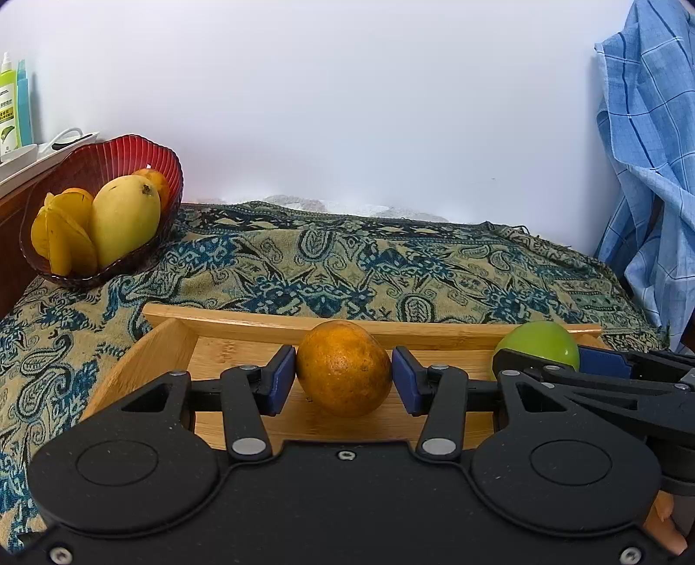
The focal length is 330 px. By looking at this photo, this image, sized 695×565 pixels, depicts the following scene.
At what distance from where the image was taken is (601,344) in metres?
0.205

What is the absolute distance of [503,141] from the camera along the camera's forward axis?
18.03 inches

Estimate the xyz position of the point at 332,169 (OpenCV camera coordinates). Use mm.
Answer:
(-21, -161, 484)

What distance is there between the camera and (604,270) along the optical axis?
400mm

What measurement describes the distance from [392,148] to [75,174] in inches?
18.25

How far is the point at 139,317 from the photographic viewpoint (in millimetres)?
215

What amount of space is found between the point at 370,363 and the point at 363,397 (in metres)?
0.015

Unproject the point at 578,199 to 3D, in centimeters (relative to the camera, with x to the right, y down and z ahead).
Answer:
(46.3, -14.8, 51.1)

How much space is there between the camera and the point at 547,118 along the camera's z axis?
1.410 ft

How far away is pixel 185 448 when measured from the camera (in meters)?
0.054

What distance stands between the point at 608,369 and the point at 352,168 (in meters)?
0.433

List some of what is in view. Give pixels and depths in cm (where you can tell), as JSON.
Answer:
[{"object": "yellow mango", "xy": [124, 217], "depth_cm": 24.4}, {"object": "white wall", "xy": [348, 109], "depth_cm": 43.5}, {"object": "blue checked fabric", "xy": [652, 152]}, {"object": "dark red ribbed glass bowl", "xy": [87, 157]}]

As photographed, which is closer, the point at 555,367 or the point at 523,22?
the point at 555,367

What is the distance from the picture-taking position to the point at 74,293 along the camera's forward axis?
247 millimetres

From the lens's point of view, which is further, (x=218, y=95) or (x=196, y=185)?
(x=196, y=185)

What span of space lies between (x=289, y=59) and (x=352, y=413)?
0.456 meters

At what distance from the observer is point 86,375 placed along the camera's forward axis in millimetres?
163
